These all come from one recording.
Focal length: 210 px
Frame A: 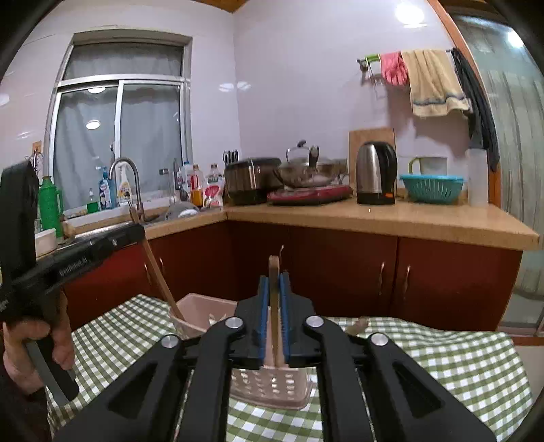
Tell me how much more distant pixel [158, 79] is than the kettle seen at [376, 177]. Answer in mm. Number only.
463

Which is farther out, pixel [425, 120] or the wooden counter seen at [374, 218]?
pixel [425, 120]

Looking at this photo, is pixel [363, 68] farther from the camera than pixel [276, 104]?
no

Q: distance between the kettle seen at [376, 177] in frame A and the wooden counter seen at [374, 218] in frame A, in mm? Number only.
237

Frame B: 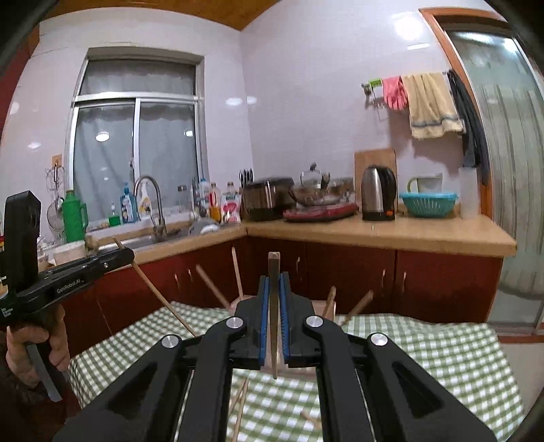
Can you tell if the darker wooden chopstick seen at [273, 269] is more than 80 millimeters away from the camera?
yes

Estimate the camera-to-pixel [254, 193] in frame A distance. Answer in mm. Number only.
1004

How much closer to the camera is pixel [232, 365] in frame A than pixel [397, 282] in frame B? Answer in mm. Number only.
498

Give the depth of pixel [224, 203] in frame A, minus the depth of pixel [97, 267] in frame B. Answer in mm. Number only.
1066

